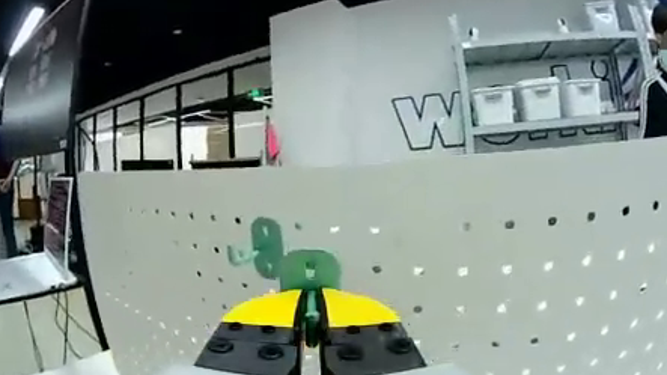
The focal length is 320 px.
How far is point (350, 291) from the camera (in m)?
0.184
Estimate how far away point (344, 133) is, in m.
2.678
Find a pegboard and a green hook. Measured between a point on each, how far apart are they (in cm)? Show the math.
Pegboard: at (529, 253), depth: about 13.6 cm
Green hook: at (288, 261), depth: about 12.4 cm
Difference in the image plane: about 13.1 cm
Depth difference = 13.6 - 12.4 = 1.2 cm
Distance = sqrt(difference in the image plane^2 + depth difference^2) = sqrt(13.1^2 + 1.2^2) = 13.2 cm
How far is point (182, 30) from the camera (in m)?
3.257
